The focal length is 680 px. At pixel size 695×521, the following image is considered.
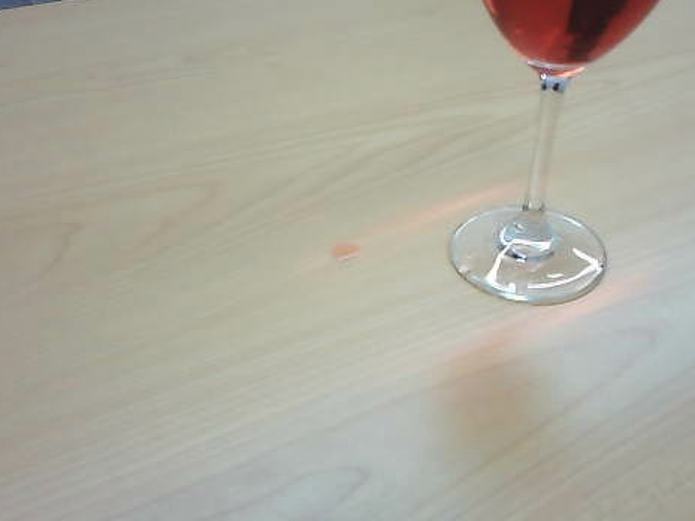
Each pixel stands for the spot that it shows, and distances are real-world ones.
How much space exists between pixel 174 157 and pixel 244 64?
13.5 centimetres

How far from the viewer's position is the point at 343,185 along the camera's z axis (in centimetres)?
37.6

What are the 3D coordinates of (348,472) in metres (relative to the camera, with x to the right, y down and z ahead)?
(0.001, 0.073, 0.231)

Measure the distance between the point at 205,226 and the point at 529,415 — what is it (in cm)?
19.0

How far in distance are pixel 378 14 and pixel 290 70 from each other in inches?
5.26

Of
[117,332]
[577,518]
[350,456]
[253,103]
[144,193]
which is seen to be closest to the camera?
[577,518]

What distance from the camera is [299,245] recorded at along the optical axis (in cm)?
33.5

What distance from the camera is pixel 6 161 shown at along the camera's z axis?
0.409m

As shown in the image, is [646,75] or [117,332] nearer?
[117,332]

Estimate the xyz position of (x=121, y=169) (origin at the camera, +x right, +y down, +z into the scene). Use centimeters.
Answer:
(-12.6, -5.1, 39.8)

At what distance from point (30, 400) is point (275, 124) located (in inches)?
9.09

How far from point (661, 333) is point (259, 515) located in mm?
177

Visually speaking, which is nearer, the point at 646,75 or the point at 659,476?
the point at 659,476

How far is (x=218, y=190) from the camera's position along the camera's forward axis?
14.83 inches

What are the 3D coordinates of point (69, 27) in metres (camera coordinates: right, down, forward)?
(-0.222, -0.187, 0.577)

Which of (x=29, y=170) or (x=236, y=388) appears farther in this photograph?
(x=29, y=170)

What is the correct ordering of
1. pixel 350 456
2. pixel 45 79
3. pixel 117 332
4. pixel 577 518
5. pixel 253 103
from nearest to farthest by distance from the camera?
pixel 577 518, pixel 350 456, pixel 117 332, pixel 253 103, pixel 45 79

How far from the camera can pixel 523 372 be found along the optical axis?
10.33 inches

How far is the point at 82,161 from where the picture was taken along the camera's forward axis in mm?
406

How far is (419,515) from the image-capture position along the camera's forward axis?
217 millimetres

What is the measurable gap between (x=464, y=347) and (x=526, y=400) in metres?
0.036

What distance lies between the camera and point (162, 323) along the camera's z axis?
0.296 meters

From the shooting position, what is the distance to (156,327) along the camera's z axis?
11.55 inches
